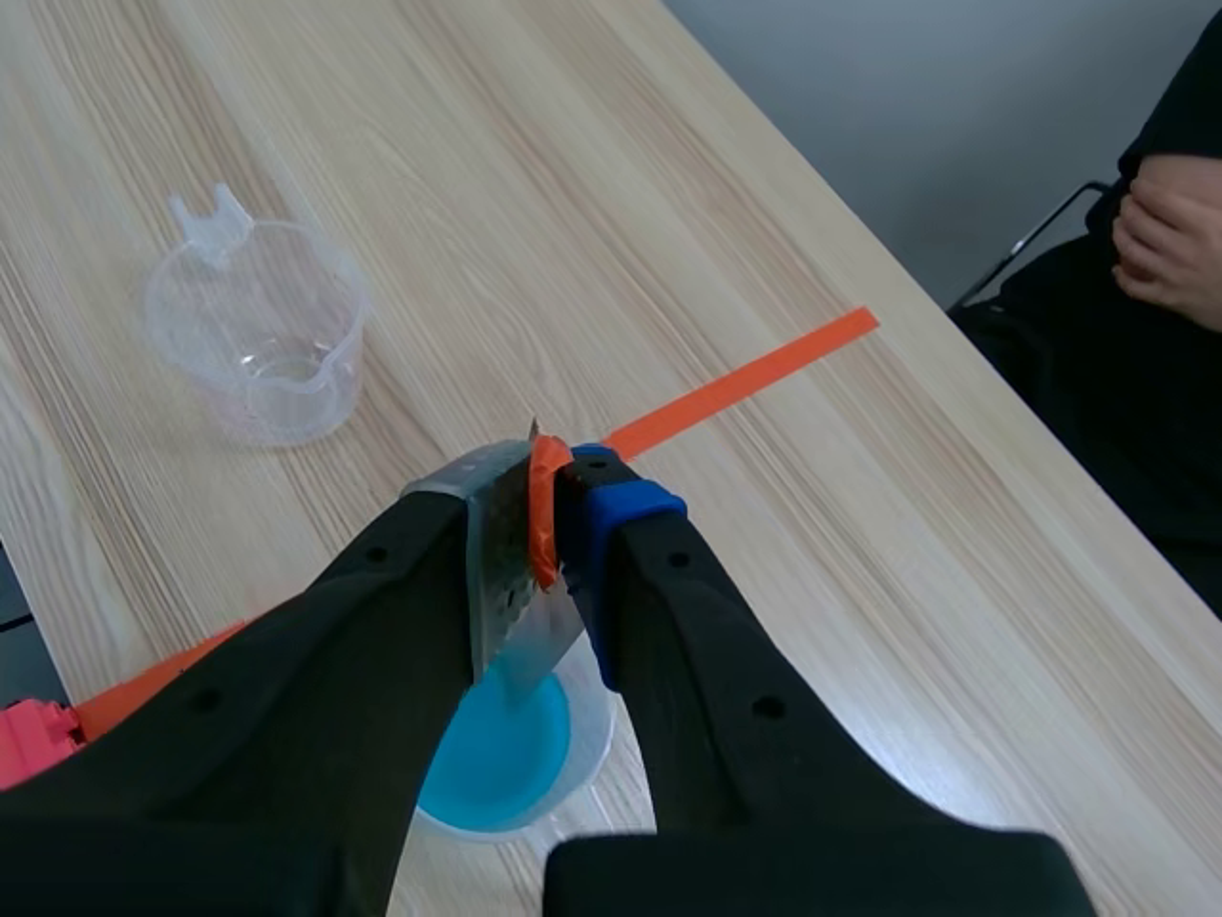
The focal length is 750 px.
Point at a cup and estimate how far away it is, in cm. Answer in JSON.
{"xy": [256, 306], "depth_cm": 39.6}
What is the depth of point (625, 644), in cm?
9.9
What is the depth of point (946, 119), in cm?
93.6
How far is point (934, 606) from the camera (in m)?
0.459
